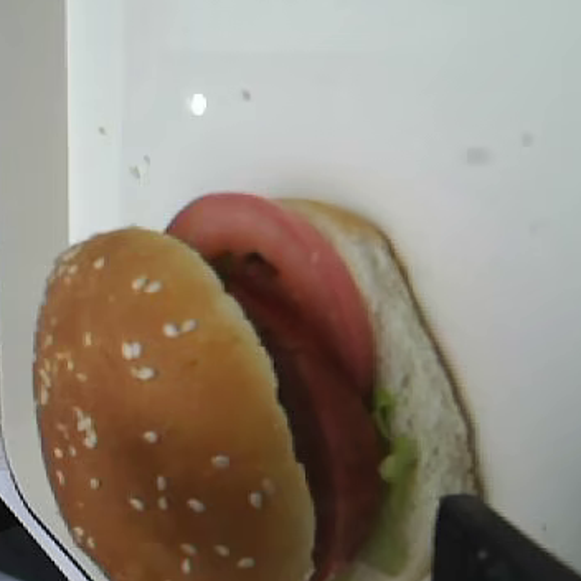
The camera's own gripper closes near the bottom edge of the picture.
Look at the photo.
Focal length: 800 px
Laterally, the sesame bun at <179, 481> lies away from the gripper tips by 0.004 metres to the left.
For the TCP to aim directly at the tray at <527, 118>, the required in-plane correction is 0.053 metres to the right and 0.058 metres up.
For the fingertips to be even with the tray at <527, 118>, the arm must advance 0.039 metres.
Along where the gripper points, the separation between its tips and the sesame bun at <179, 481> is 0.018 metres.
